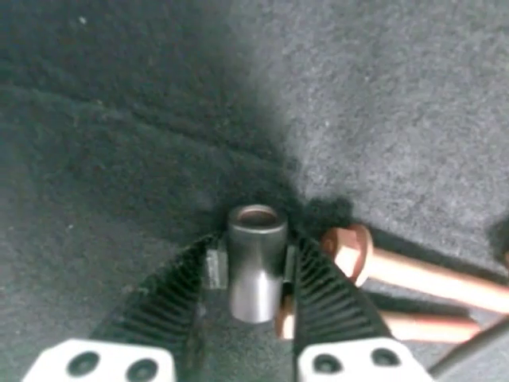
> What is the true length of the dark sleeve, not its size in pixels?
4.2 cm
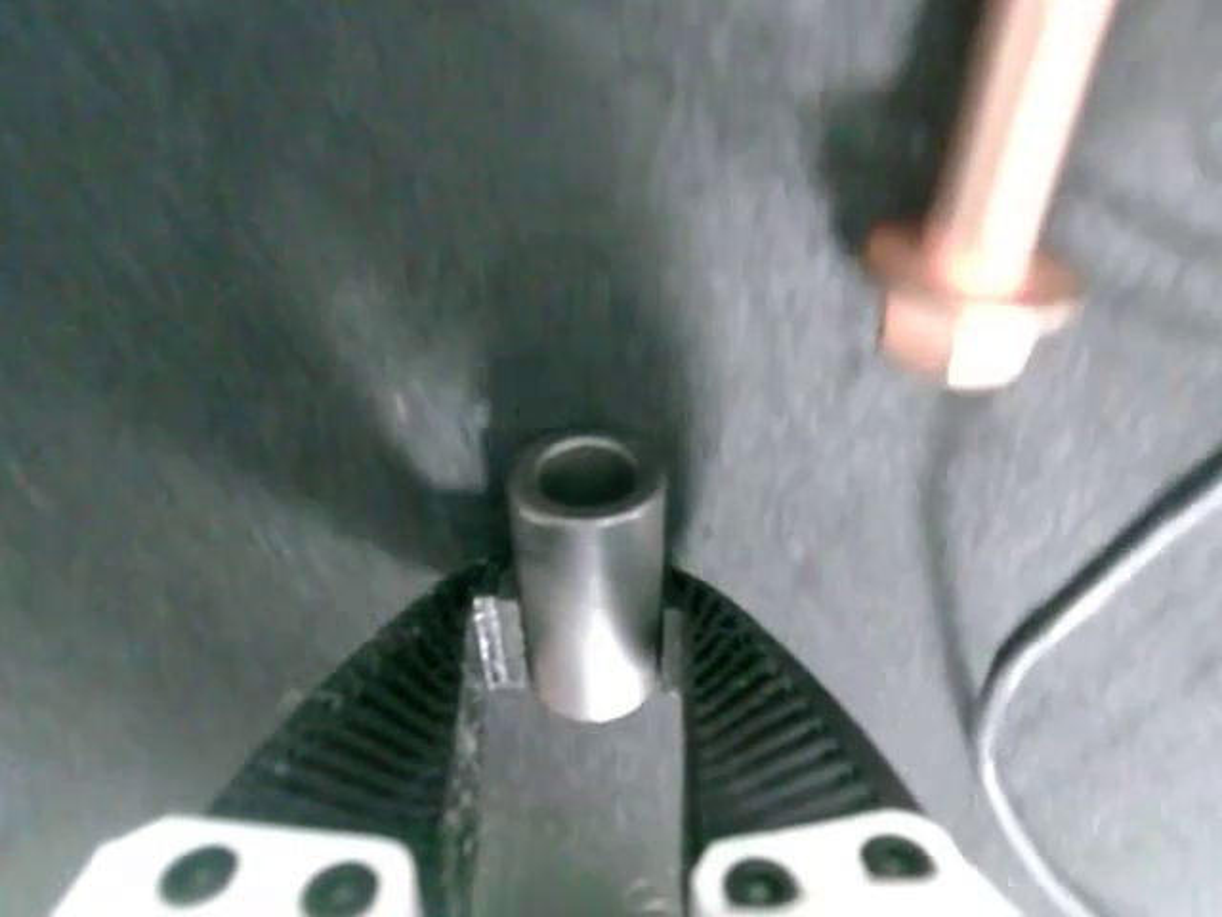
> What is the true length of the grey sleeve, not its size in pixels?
4.1 cm
